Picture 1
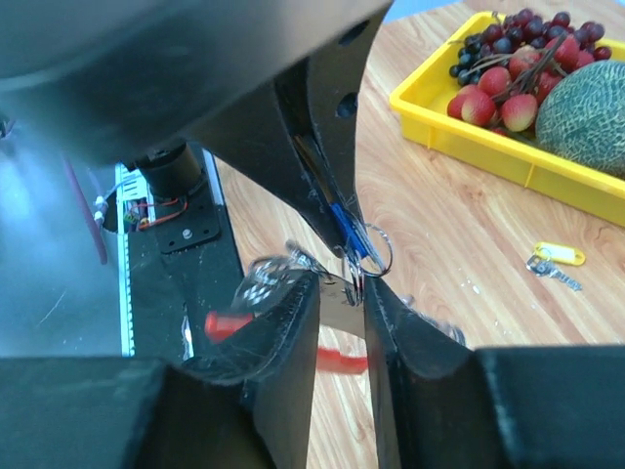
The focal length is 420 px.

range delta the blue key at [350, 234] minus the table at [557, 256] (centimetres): -25.6
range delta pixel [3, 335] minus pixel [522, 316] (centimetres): 8.2
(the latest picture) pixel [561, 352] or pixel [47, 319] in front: pixel [561, 352]
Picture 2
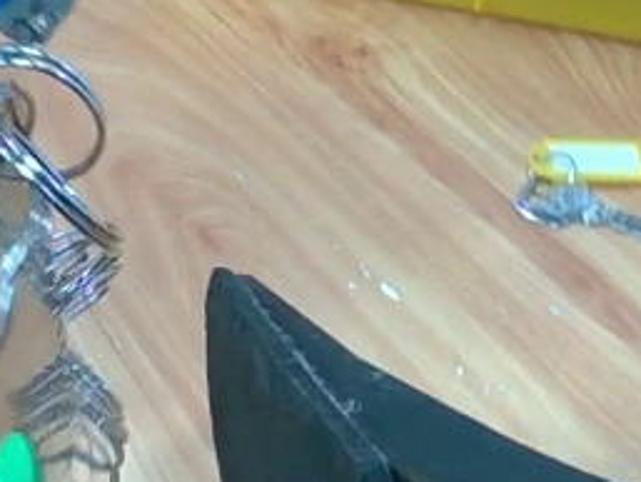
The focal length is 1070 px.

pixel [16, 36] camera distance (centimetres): 13.6
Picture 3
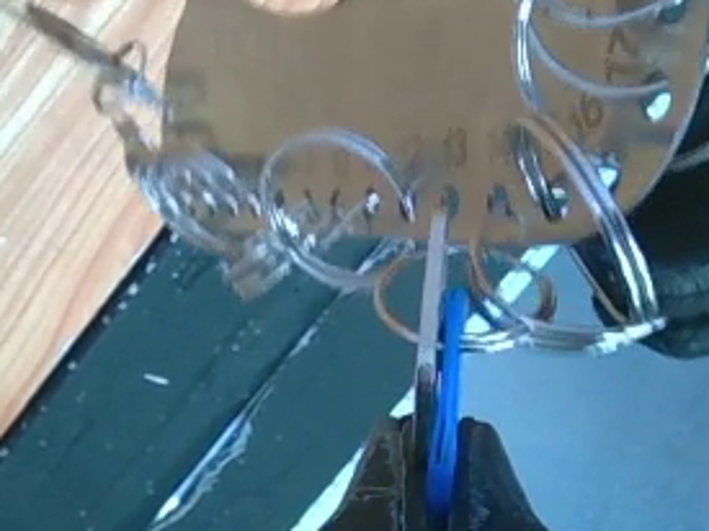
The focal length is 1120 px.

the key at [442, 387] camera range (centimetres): 11.5
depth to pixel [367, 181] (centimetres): 12.5
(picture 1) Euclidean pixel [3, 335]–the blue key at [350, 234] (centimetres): 46.9
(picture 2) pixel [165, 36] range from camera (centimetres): 49.9
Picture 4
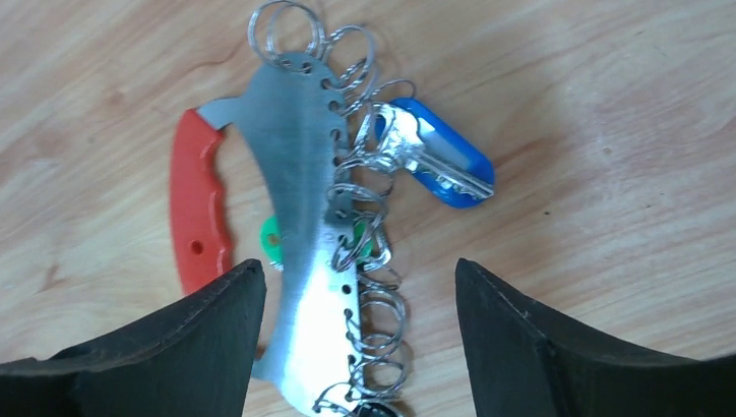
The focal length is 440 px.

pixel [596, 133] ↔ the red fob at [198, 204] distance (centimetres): 15.7
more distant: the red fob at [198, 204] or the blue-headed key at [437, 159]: red fob
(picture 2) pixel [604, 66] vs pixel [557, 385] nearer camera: pixel [557, 385]
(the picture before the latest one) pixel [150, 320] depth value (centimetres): 36.3
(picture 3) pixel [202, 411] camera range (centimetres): 38.5
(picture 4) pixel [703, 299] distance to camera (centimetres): 14.3
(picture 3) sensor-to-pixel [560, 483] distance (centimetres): 48.9
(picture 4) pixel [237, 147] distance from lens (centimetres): 18.2
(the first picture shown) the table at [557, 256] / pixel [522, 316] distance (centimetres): 7.7
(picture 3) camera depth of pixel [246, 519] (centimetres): 41.6
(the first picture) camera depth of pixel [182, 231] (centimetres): 49.7
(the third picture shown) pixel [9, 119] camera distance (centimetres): 31.4
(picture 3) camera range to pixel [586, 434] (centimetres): 48.0
